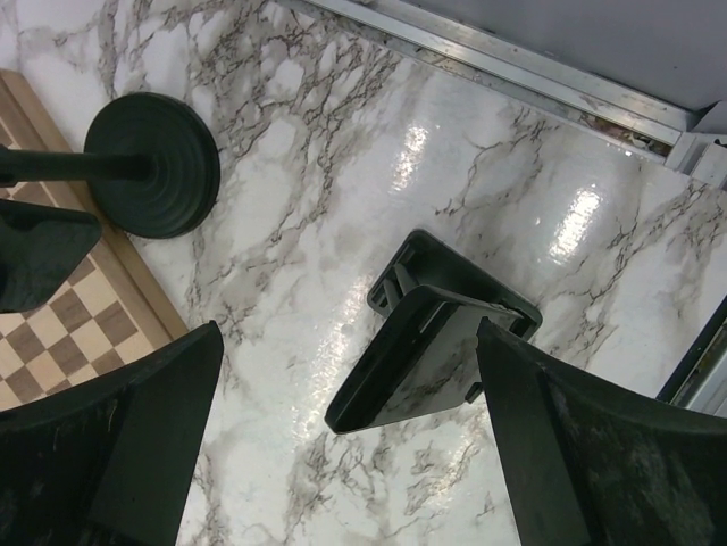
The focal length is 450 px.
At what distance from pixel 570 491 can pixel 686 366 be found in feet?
0.982

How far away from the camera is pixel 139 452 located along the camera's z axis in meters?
0.095

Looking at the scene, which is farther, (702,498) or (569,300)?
(569,300)

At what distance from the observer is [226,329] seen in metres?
0.375

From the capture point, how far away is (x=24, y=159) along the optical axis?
236mm

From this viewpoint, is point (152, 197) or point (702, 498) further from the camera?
point (152, 197)

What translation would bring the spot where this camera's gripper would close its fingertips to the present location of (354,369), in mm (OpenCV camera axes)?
(2, 16, 20)

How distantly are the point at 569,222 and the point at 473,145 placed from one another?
0.280 feet

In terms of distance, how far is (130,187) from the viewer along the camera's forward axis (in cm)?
34.4

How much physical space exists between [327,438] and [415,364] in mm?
229

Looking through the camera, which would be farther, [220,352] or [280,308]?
[280,308]

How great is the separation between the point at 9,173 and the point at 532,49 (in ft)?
1.027

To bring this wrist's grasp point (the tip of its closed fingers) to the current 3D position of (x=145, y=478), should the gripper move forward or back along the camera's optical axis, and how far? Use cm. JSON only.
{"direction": "back", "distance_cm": 5.1}

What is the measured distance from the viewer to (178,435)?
0.377 feet

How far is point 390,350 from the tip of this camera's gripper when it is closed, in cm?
2.4

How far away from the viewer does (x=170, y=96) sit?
0.340m

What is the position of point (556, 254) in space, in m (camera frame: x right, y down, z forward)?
(0.133, -0.015, 0.312)

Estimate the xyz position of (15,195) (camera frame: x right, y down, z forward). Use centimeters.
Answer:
(-28.4, -6.5, 35.6)

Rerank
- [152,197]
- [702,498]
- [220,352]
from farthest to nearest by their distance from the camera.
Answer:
[152,197]
[220,352]
[702,498]

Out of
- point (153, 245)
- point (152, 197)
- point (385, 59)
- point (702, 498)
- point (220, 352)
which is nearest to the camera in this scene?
point (702, 498)

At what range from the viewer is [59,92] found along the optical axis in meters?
0.357

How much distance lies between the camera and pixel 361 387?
0.168 metres

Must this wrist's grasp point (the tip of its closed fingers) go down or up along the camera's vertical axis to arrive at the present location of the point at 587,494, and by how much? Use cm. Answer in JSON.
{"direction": "down", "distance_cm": 1.8}

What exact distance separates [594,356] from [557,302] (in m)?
0.050

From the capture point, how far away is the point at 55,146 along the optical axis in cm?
35.0

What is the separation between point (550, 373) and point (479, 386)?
200 millimetres

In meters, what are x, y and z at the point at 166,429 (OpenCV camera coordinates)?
(-0.049, 0.037, 0.108)
